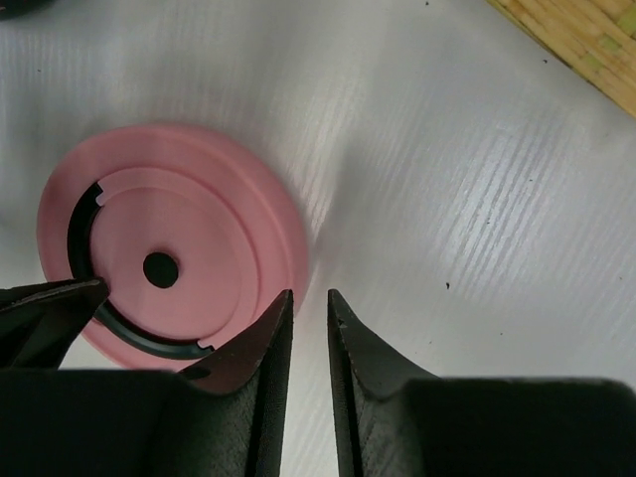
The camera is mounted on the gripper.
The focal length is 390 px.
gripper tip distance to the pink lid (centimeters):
5.6
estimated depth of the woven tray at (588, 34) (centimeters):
10.9
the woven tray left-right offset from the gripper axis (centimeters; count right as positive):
+8.1
